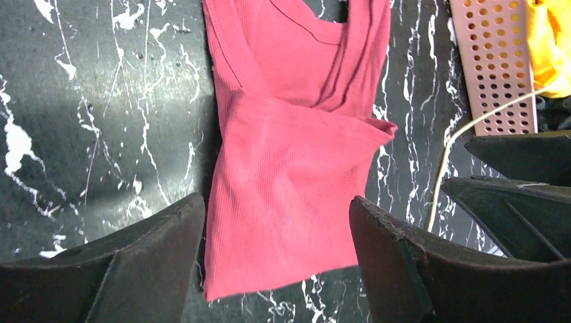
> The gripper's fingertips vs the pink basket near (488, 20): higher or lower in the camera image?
lower
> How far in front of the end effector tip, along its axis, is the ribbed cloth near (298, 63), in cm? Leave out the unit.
15.0
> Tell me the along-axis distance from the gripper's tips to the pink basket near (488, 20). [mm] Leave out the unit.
282
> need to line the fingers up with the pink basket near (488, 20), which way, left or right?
right
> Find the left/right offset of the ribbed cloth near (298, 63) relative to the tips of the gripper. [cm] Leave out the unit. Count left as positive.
-1.9
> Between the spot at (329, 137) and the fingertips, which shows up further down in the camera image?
the fingertips
